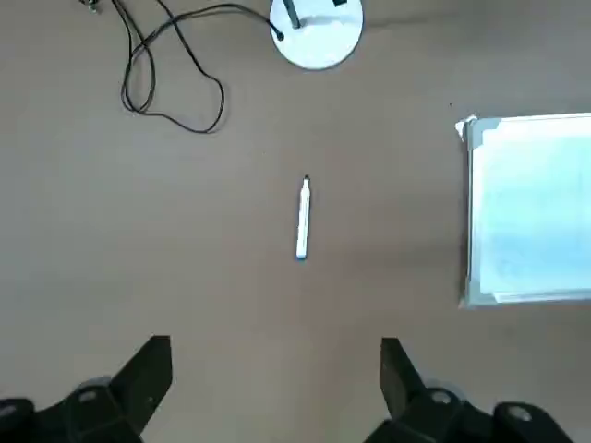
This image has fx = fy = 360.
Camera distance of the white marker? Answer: 577mm.
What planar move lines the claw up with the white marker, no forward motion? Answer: 14mm to the right, 49mm up.
